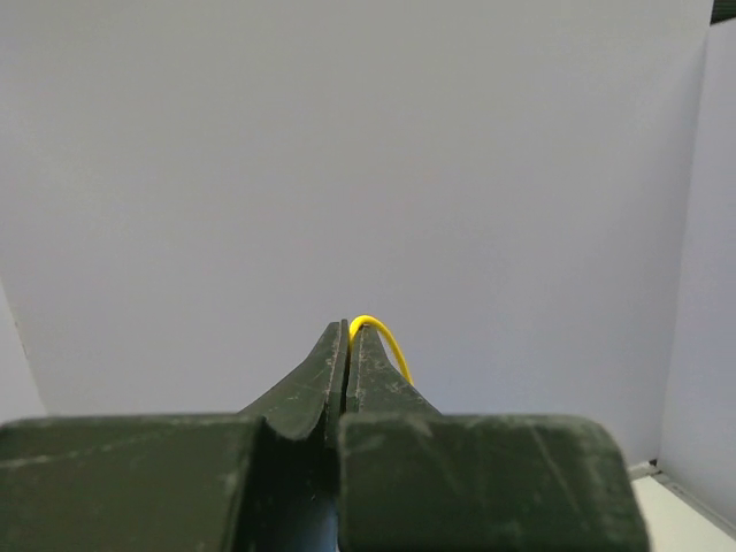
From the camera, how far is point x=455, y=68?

That's 699 millimeters.

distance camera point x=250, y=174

It's 658 millimeters away.

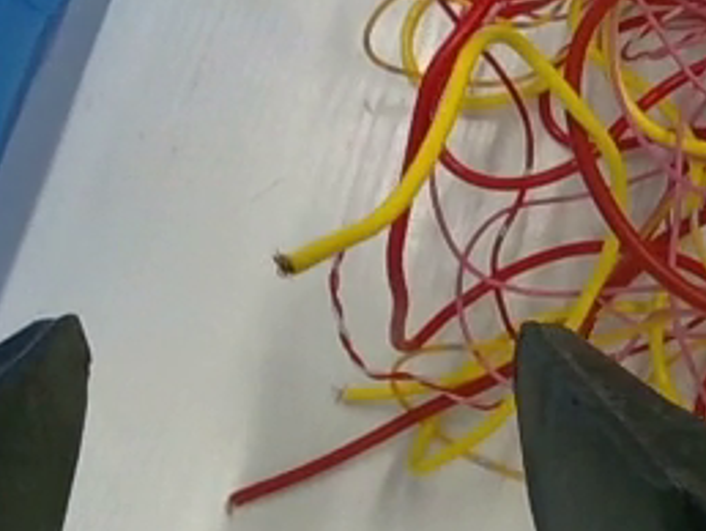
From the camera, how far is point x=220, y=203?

That's 262 millimeters.

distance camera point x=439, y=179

It's 259 millimeters away.

